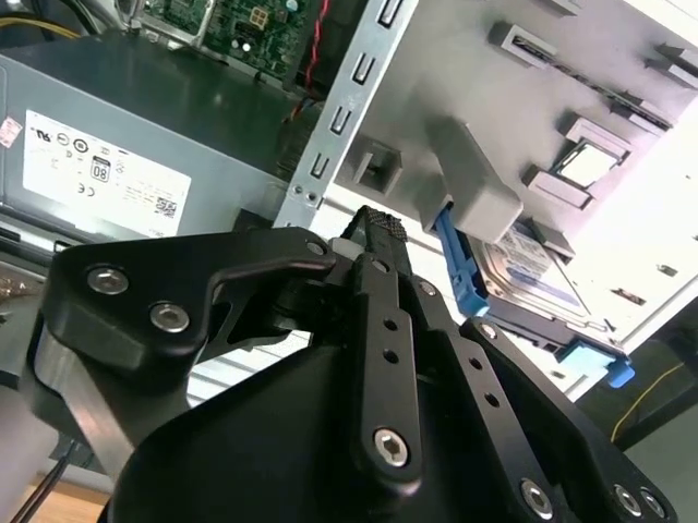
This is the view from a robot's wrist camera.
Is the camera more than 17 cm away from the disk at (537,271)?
Yes

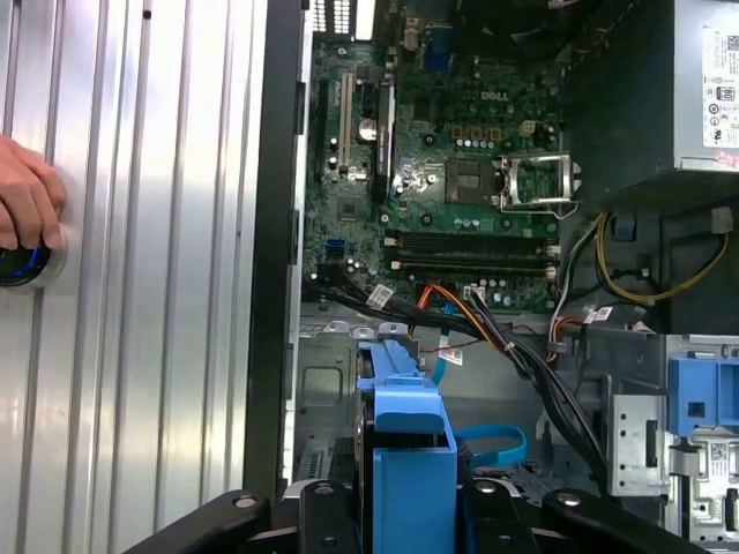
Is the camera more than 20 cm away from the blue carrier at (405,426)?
No

